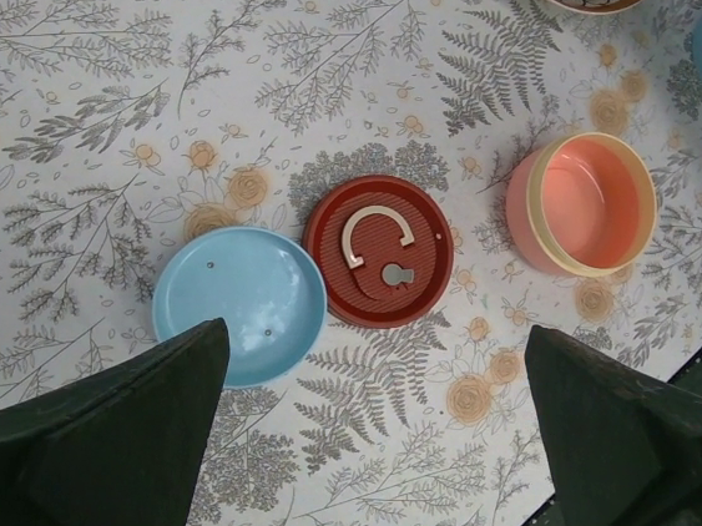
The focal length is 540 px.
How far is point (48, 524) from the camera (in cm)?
7.2
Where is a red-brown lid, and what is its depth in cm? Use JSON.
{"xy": [378, 251], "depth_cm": 40.0}
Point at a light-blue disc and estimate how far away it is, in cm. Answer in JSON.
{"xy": [241, 303], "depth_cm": 37.3}
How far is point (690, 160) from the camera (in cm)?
51.7
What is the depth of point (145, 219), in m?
0.369
